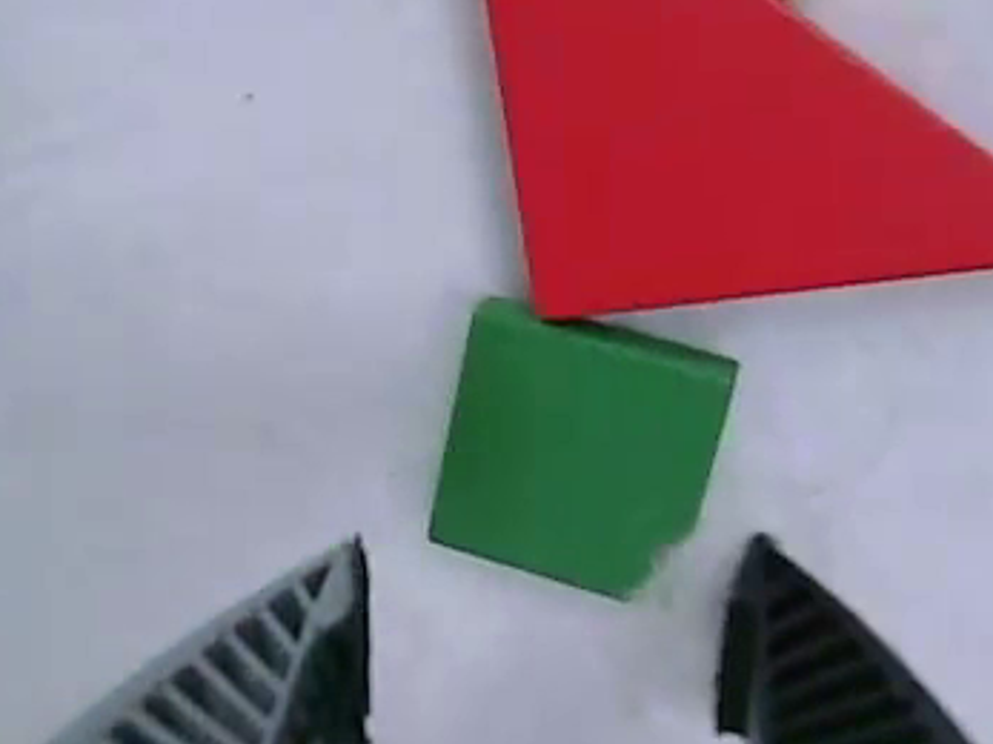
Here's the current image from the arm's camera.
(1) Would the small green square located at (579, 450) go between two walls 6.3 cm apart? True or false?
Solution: true
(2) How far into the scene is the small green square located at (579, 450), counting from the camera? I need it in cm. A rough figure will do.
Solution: The depth is 16 cm.
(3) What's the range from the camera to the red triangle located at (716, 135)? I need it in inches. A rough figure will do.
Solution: 6 in.
